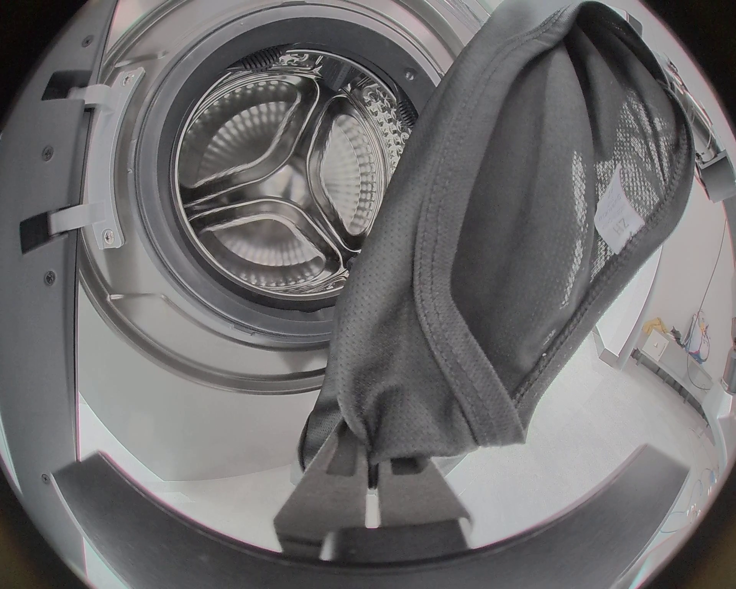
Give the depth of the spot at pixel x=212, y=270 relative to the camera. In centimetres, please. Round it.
16 centimetres
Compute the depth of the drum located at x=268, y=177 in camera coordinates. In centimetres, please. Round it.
33 centimetres
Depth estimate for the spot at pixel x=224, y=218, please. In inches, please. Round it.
13 inches
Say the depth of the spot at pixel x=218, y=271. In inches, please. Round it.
7 inches
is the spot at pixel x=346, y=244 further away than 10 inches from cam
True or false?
True
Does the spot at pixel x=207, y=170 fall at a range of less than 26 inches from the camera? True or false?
True
